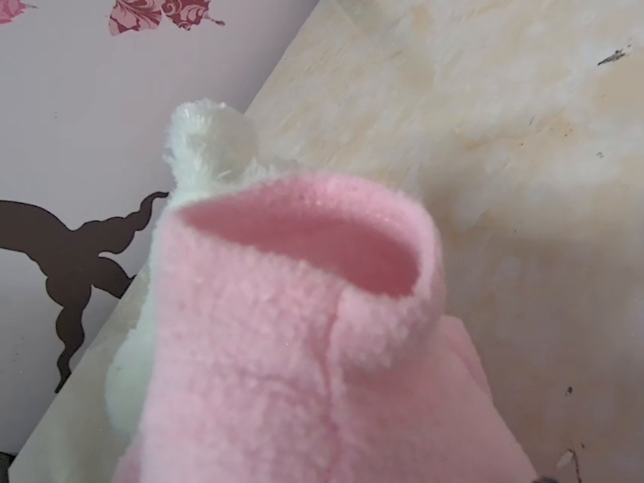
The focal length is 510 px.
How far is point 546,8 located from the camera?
295mm

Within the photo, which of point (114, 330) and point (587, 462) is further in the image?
point (114, 330)

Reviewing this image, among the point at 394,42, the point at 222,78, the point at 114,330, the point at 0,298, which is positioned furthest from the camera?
the point at 222,78

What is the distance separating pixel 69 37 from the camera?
67.0 centimetres

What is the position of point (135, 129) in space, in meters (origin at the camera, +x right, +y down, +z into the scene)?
(-0.229, -0.137, 0.710)

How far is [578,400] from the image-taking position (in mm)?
163

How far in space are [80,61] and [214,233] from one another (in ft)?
2.24

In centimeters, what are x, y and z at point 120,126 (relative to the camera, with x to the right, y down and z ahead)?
(-24.4, -13.8, 70.2)

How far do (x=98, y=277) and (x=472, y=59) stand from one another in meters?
0.55

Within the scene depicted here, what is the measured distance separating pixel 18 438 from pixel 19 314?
13.4 centimetres

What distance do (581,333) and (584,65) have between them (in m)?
0.14

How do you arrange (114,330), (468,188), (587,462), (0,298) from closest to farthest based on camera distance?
(587,462) → (468,188) → (114,330) → (0,298)

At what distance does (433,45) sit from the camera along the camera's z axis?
38.7cm

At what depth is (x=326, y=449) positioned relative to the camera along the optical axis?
7.1 cm

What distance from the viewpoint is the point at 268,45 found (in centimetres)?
77.8

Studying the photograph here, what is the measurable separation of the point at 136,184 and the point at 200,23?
22.2 cm

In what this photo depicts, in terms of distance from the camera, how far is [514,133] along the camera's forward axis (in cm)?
25.8

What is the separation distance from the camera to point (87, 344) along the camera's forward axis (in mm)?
703

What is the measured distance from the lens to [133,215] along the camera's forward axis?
0.72m

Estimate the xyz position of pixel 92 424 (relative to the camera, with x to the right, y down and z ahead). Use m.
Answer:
(-0.190, 0.146, 0.496)

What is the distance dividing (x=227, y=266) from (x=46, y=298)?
67.5 centimetres

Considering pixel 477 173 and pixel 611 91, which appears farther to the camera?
pixel 477 173

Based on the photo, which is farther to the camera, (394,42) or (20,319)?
(20,319)
